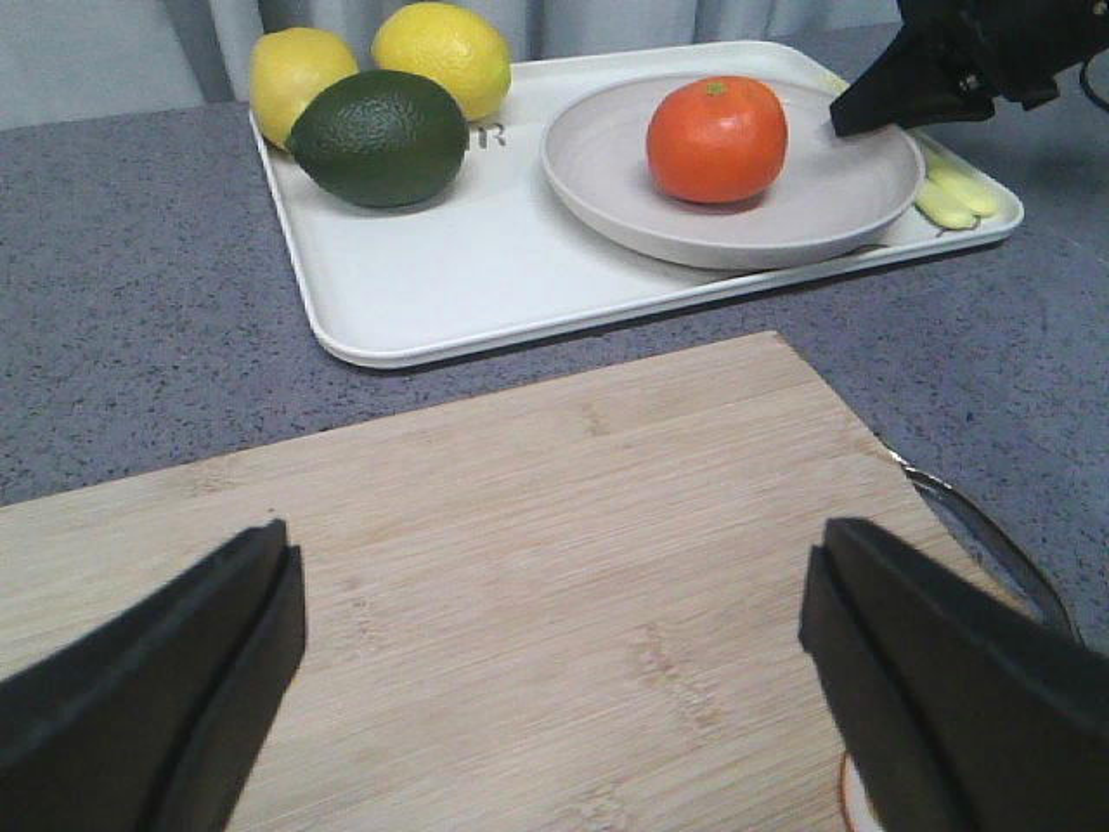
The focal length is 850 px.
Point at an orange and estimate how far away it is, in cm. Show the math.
Pixel: (718, 134)
Endpoints: (647, 140), (787, 140)
Size in the image = 787 − 647 = 140 px
Actual size ≈ 6.9 cm
Distance from the camera = focal length × actual size ÷ size in the image = 850 × 6.9 ÷ 140 = 41.9 cm
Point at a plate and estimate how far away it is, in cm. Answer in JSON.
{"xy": [841, 191], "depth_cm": 47.8}
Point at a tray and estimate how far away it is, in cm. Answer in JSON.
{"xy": [491, 267], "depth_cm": 40.6}
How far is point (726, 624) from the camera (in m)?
0.256
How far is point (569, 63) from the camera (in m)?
0.566
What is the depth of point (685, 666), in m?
0.245
